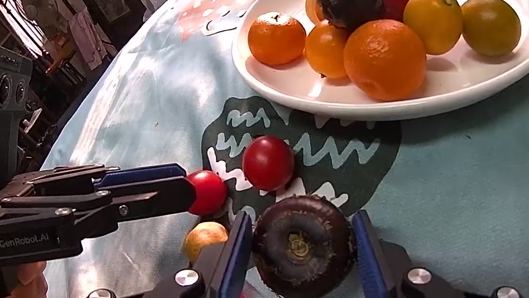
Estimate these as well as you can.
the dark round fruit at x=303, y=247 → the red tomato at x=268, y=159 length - 0.06 m
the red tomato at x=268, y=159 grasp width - 0.03 m
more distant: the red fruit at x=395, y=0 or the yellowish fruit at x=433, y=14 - The red fruit
